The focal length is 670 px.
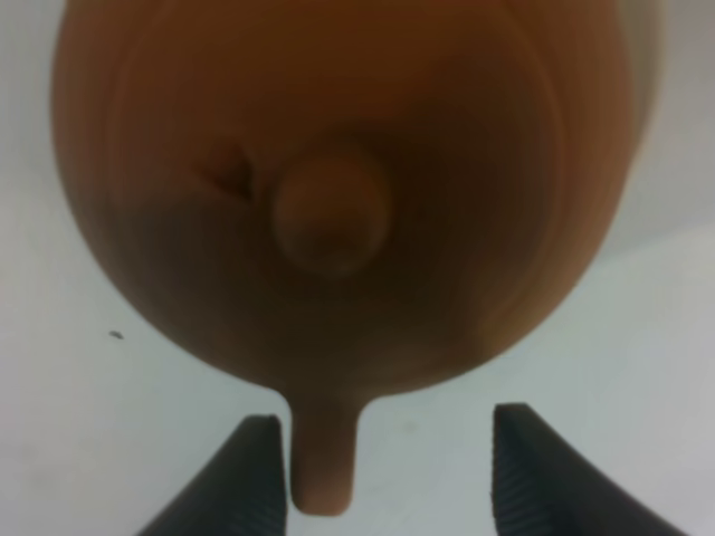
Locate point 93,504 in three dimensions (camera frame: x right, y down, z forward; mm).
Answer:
(-80, 71, 209)

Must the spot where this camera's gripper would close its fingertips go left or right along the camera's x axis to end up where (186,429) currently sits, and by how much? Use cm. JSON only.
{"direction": "left", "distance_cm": 5.2}

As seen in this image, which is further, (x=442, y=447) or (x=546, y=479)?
(x=442, y=447)

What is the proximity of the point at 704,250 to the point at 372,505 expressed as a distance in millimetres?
116

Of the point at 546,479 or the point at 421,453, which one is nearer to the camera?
the point at 546,479

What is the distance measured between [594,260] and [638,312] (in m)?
0.018

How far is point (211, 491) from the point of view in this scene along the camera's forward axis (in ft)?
0.296

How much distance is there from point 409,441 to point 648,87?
0.360 feet

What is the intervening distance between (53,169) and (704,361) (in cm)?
16.5

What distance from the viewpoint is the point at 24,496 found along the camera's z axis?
20.9 cm

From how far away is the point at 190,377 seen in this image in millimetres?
183

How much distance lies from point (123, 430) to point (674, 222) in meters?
0.154

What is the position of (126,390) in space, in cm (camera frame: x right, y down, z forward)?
(-6.3, 3.2, 18.6)

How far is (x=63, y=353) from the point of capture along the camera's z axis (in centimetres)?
18.3

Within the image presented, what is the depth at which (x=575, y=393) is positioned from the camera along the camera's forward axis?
178mm

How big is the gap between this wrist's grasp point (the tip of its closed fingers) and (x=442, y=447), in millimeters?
77

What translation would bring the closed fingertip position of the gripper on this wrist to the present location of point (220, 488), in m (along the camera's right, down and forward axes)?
(-0.023, -0.002, -0.029)

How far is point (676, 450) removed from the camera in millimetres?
184

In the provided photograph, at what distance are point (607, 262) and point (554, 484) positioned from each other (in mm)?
85

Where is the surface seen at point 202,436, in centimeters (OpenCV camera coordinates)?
(-4.3, 4.6, 19.2)

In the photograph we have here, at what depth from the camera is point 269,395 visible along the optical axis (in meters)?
0.183

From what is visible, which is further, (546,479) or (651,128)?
(651,128)

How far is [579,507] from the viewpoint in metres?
0.083

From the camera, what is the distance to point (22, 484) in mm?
207

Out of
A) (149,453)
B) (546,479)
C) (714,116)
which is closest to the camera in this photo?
(546,479)

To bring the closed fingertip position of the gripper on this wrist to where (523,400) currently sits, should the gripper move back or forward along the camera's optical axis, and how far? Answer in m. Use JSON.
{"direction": "forward", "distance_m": 0.061}

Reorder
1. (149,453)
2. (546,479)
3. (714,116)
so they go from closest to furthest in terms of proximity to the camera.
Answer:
(546,479) < (714,116) < (149,453)
